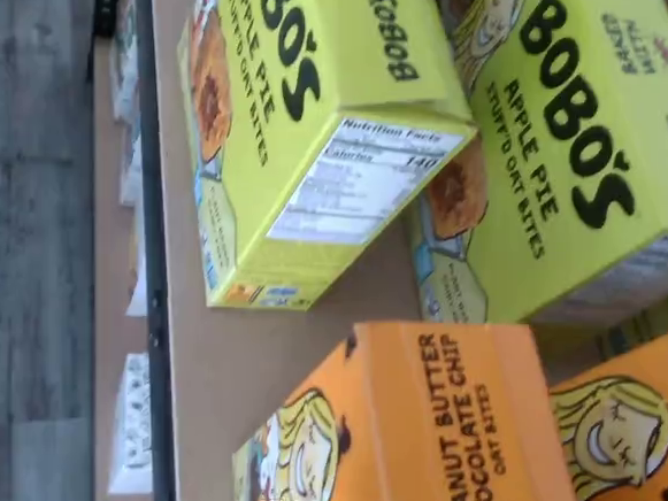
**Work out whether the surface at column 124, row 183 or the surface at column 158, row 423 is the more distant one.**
Of the two, the surface at column 124, row 183 and the surface at column 158, row 423, the farther is the surface at column 124, row 183.

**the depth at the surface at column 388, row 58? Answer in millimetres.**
Measured from the camera, the surface at column 388, row 58 is 203 millimetres away.

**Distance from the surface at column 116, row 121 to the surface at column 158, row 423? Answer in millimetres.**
The actual distance between the surface at column 158, row 423 and the surface at column 116, row 121 is close to 879 millimetres.

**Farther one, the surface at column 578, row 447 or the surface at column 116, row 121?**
When the surface at column 578, row 447 and the surface at column 116, row 121 are compared by camera distance, the farther is the surface at column 116, row 121.

